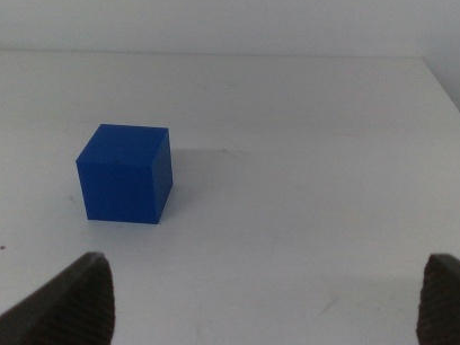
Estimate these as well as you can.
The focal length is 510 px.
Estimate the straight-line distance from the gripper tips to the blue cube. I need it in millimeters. 234
